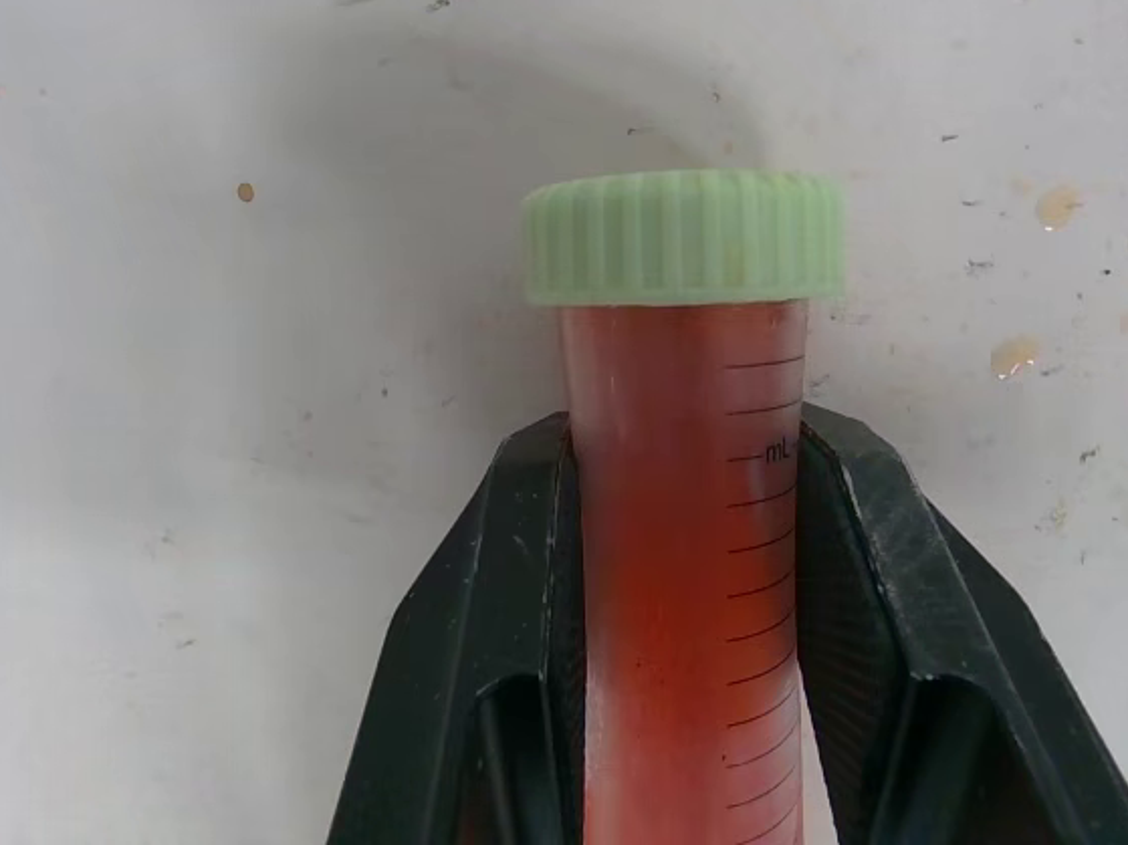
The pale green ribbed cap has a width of 12 millimeters.
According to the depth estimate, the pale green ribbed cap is 72 millimeters from the camera.
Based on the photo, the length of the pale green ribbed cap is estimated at 32 millimeters.
